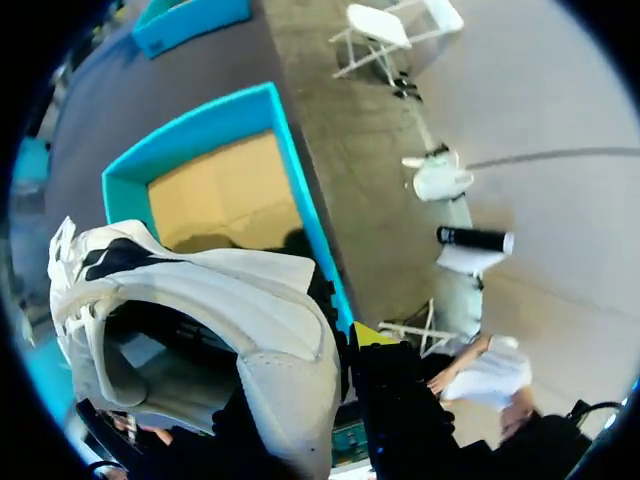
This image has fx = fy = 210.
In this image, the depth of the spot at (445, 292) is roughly 145.4 centimetres.
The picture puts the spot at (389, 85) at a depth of 114.2 centimetres.
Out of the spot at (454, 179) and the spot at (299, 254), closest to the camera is the spot at (299, 254).
